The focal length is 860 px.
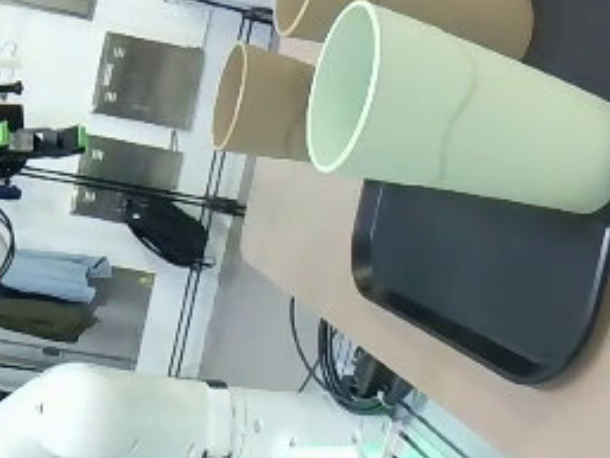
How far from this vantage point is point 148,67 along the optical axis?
4.280 meters

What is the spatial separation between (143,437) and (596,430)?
0.574 m

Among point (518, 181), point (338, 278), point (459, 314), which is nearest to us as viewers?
point (518, 181)

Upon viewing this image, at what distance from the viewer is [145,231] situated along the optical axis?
13.692ft

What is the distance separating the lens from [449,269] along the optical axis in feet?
2.021

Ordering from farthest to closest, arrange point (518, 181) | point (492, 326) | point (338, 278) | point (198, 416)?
point (198, 416) > point (338, 278) > point (492, 326) > point (518, 181)

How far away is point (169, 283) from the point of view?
440.3 cm

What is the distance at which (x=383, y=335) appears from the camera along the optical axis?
70.2 centimetres

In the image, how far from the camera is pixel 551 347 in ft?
1.583

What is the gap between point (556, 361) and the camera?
18.03 inches

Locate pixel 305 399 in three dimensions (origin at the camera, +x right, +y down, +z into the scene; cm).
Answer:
(0.2, 20.1, 100.7)

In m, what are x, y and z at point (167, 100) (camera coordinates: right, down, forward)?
(-0.685, -0.659, 4.326)

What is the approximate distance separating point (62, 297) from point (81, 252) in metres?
0.314

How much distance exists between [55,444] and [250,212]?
430 mm

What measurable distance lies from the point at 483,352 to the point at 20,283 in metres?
3.751

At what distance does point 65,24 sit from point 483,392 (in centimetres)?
397.3

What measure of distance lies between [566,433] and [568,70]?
217 millimetres

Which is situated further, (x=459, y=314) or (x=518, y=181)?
(x=459, y=314)

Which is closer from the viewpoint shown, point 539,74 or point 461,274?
point 539,74

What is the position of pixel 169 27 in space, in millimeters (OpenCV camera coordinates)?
(-663, -1036, 4284)

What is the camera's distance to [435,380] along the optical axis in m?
0.610

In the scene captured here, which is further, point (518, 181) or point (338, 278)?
point (338, 278)

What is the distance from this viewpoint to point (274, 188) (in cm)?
107.1
